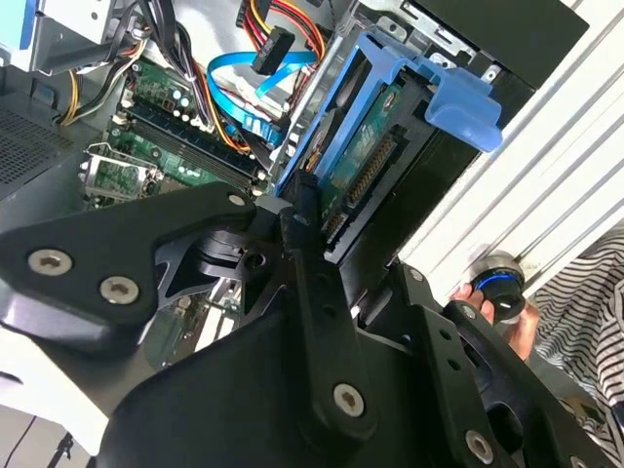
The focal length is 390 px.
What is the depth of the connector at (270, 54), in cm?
18.7
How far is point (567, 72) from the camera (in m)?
0.361
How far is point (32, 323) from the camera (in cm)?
6.1
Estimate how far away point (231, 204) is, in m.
0.106
